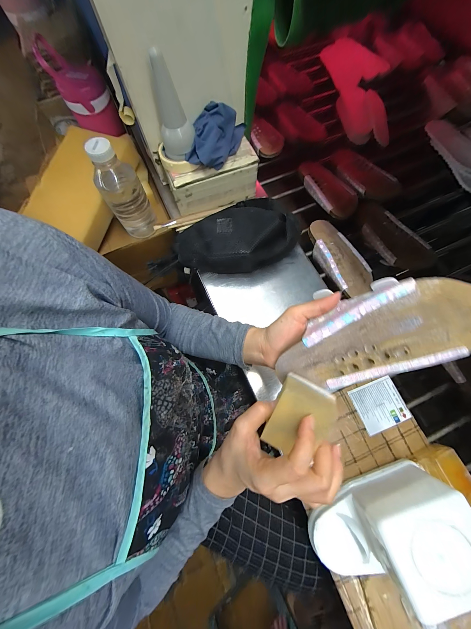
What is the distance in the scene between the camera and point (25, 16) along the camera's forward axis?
685 millimetres

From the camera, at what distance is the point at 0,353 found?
0.13 meters

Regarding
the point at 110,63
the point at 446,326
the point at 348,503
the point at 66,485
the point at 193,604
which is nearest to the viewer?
the point at 66,485

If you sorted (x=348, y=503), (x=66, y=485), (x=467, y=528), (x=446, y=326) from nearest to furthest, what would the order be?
(x=66, y=485), (x=446, y=326), (x=467, y=528), (x=348, y=503)

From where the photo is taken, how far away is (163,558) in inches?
10.16

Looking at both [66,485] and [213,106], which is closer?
[66,485]

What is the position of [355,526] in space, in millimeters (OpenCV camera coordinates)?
(167, 294, 309)

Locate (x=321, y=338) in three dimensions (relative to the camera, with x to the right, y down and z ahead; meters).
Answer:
(0.093, 0.026, 0.242)

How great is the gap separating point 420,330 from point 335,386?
0.10 meters

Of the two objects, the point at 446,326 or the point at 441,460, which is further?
the point at 441,460

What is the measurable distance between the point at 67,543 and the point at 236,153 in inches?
23.93

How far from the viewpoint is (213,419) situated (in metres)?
0.40

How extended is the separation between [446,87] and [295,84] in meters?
0.48

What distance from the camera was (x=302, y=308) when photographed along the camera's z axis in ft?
0.86

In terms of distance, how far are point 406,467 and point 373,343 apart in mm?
253

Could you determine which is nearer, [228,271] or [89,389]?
[89,389]

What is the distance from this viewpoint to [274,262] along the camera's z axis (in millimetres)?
491

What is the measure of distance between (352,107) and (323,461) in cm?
103.9

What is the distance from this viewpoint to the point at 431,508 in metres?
0.26

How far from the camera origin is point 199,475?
0.865ft

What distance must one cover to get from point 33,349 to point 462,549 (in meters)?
0.46

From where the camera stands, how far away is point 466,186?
599mm

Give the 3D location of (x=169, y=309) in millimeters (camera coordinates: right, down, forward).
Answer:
(-109, -8, 369)
